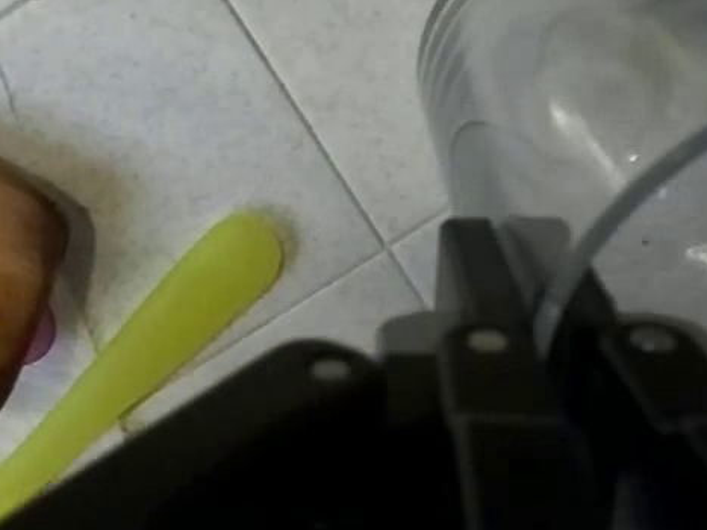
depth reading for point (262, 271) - 30.3 centimetres
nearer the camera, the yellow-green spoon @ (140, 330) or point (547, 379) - point (547, 379)
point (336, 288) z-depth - 31.4 centimetres
